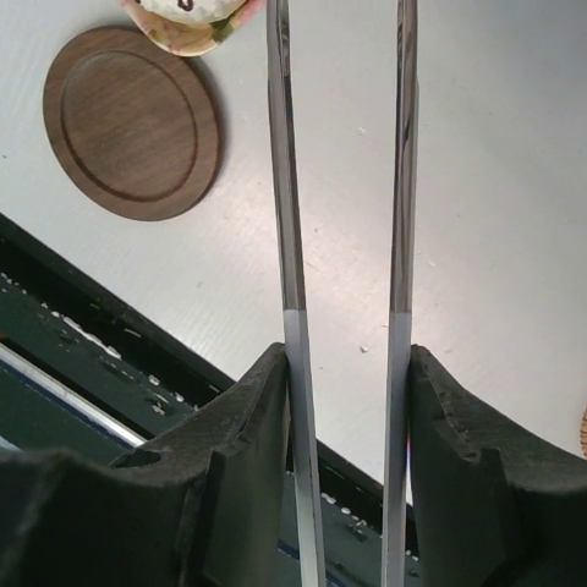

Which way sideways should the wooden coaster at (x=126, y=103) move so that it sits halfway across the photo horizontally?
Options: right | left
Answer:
right
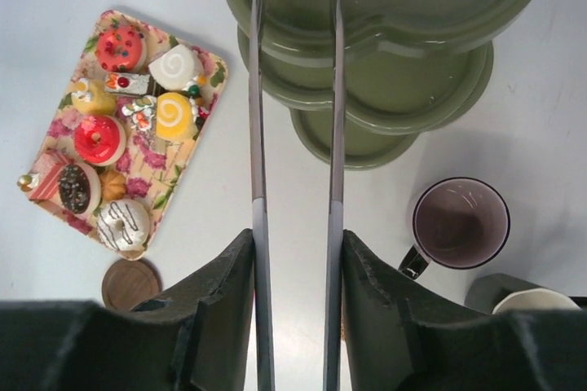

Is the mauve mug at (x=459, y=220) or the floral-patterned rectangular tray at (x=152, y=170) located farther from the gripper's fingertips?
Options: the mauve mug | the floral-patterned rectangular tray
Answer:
the floral-patterned rectangular tray
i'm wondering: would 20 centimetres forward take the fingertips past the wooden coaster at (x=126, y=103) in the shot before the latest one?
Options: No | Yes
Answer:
Yes
